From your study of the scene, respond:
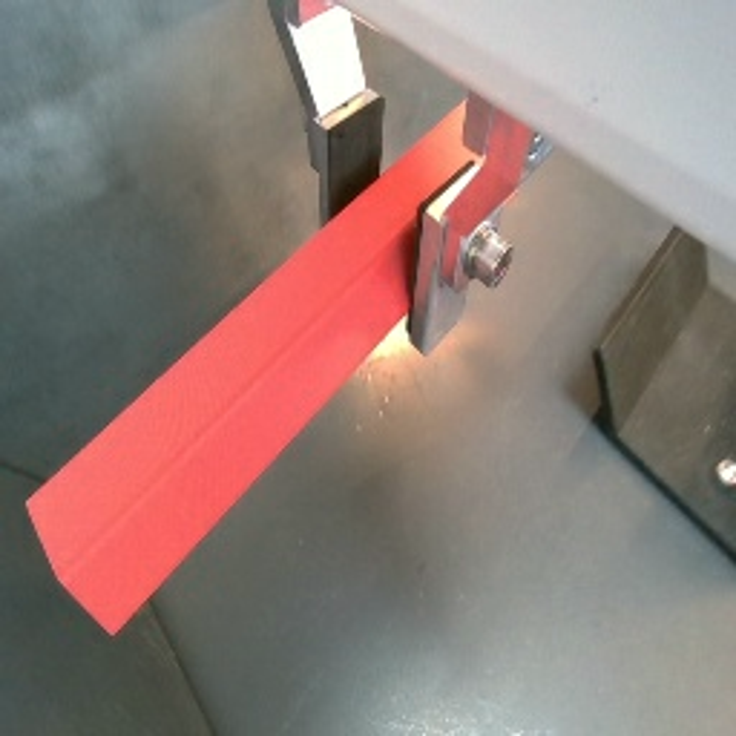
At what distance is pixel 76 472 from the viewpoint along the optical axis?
0.327ft

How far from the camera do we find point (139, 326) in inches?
8.12

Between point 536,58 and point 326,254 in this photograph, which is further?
point 326,254

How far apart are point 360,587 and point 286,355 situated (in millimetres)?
115

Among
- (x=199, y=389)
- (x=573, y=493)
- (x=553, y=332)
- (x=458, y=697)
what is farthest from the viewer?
(x=553, y=332)

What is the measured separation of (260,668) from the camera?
18.2 centimetres

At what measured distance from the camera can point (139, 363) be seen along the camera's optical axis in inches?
8.13

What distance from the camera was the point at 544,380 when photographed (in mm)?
249

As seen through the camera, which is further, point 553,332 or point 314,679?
point 553,332

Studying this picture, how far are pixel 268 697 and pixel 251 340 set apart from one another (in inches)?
4.80

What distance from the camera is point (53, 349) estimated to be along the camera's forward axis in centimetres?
18.9

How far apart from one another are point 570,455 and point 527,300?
7.9 centimetres

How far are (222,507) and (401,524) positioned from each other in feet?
0.371

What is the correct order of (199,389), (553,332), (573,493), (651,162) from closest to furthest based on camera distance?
(651,162) < (199,389) < (573,493) < (553,332)

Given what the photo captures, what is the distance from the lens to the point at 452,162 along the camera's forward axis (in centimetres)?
14.1

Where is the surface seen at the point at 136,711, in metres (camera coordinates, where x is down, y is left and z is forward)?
(0.087, 0.076, 0.152)

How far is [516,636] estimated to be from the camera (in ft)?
0.628

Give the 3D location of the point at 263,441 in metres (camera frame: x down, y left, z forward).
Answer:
(0.014, 0.025, 0.117)

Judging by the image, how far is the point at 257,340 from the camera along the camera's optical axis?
0.373 feet

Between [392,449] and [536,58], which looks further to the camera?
[392,449]

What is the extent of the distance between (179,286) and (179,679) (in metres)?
0.128

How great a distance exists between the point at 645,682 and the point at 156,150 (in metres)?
0.277

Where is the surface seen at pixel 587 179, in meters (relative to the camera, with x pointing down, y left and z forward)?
(-0.105, -0.167, 0.326)
